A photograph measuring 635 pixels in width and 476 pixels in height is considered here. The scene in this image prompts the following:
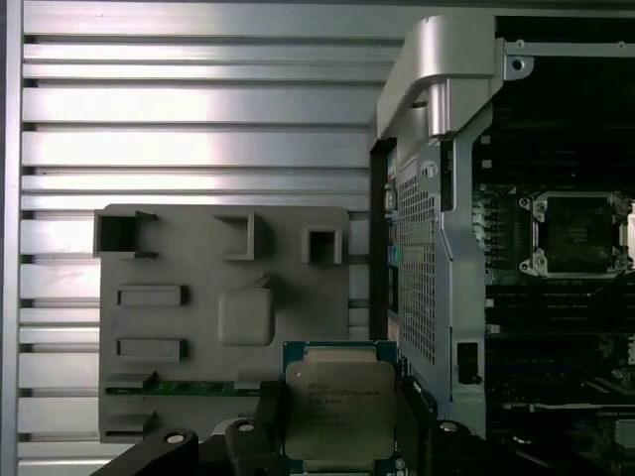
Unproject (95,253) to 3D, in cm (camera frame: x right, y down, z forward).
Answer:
(-17.2, 0.9, 30.6)

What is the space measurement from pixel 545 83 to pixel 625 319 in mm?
231

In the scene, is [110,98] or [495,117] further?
[110,98]

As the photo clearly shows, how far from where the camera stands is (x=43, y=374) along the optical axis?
350 mm

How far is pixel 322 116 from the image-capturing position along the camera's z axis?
0.358m

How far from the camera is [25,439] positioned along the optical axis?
0.352 metres

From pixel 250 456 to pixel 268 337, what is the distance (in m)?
0.115

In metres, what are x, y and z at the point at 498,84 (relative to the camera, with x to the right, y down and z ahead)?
(0.089, -0.077, 0.191)

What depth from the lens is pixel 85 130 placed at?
0.355 m

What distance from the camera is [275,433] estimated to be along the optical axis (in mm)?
126

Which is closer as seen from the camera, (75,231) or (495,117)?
(495,117)

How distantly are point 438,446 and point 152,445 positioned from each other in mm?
74

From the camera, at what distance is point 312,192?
0.357 m

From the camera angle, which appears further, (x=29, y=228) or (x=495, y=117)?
(x=29, y=228)

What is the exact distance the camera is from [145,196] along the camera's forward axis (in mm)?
355

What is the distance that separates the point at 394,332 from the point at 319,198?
13.3 centimetres

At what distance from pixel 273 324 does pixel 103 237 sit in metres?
0.185

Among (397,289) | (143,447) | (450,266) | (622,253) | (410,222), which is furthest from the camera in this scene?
(622,253)

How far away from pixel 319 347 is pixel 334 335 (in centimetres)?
19.5

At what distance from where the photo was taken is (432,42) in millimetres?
190

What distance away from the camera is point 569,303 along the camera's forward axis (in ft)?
1.107

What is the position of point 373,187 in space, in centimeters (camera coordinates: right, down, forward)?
(5.0, -4.7, 34.1)

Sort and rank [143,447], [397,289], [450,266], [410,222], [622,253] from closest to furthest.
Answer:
1. [143,447]
2. [450,266]
3. [410,222]
4. [397,289]
5. [622,253]
